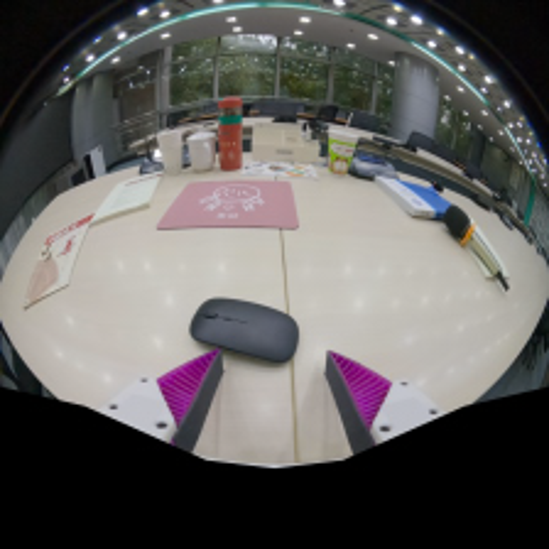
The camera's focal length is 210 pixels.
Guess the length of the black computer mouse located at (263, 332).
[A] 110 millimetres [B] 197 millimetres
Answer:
[A] 110 millimetres
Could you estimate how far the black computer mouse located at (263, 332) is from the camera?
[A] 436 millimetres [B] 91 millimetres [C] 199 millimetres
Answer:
[C] 199 millimetres
